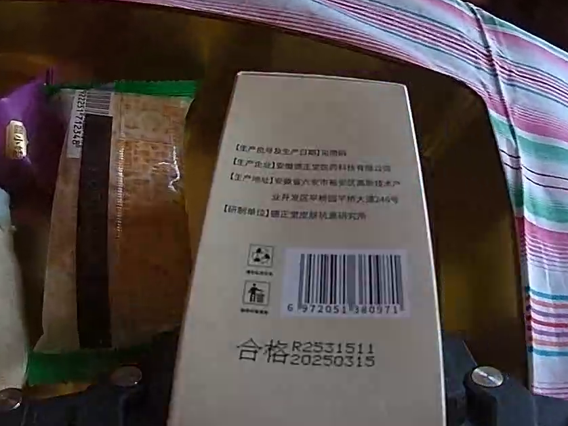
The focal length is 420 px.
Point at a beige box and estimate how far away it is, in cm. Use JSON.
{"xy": [308, 346], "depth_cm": 7.4}
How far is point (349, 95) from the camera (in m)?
0.119
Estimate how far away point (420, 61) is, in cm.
23.3
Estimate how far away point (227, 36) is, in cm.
15.1
